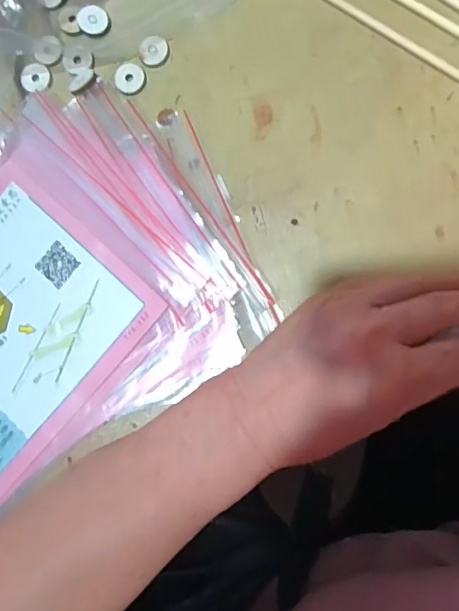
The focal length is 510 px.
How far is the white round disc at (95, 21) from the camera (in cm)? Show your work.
Edges: (76, 20), (110, 20)
Physical size ≈ 2.2 cm
Apparent size = 110 − 76 = 34 px
Depth = focal length × physical size / apparent size = 510 × 2.2 / 34 = 33.0 cm
